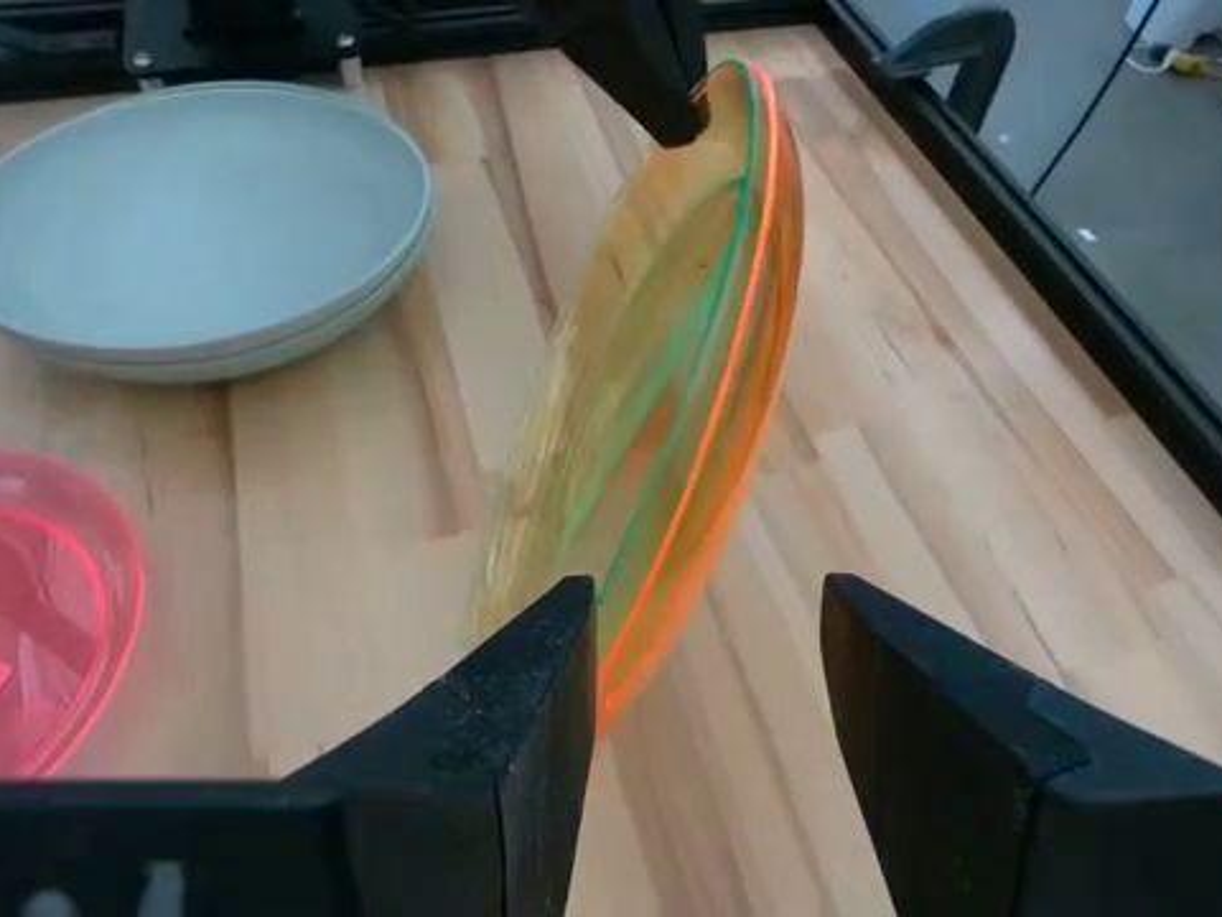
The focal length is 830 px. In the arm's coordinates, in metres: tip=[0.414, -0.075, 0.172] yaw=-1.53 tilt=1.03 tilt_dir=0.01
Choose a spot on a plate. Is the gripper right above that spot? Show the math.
Plate: pixel (192, 225)
Spot straight below the gripper: (634, 885)
Gap right in the picture ≈ -0.215 m
Gap up in the picture ≈ 0.273 m
Picture right, in the arm's axes = (cos(yaw), sin(yaw)) = (cos(-1.53), sin(-1.53)) = (0.041, -0.999)
Picture up, in the arm's axes = (-sin(yaw), cos(yaw)) = (0.999, 0.041)
Move = gap right × picture right + gap up × picture up = -0.215 × (0.041, -0.999) + 0.273 × (0.999, 0.041) = (0.264, 0.226) m
New position = tip + move = (0.414, -0.075) + (0.264, 0.226) = (0.678, 0.151) m
Length of the move = √(0.264² + 0.226²) = 0.348 m
Lined up (within 0.02 m)? 0.348 ≥ 0.02, so no
